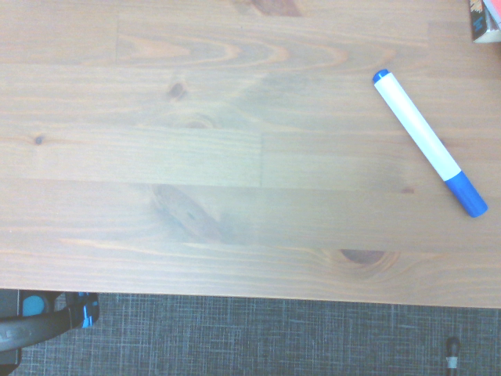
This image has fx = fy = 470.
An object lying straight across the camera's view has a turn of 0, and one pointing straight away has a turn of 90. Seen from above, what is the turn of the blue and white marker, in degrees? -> 55
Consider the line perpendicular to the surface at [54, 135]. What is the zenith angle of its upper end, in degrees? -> 0
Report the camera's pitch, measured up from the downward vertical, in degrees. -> 2
